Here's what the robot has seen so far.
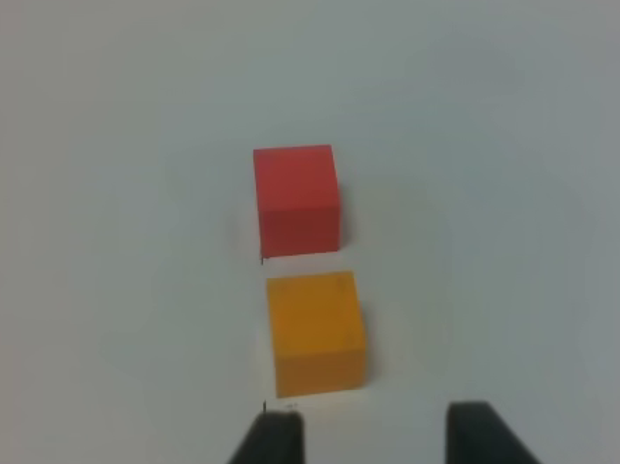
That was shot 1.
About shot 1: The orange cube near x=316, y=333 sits 360 mm from the camera.
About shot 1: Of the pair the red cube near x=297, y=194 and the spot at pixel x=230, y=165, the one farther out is the spot at pixel x=230, y=165.
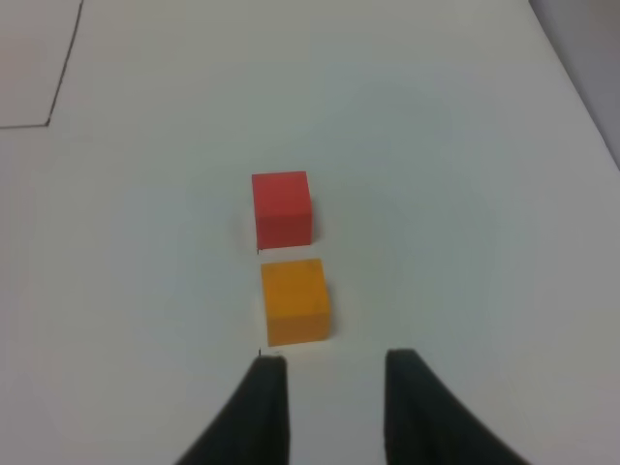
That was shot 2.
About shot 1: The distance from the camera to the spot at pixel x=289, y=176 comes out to 411 mm.
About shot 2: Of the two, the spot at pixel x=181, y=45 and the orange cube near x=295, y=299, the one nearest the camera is the orange cube near x=295, y=299.
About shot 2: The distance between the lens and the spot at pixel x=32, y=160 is 475 mm.
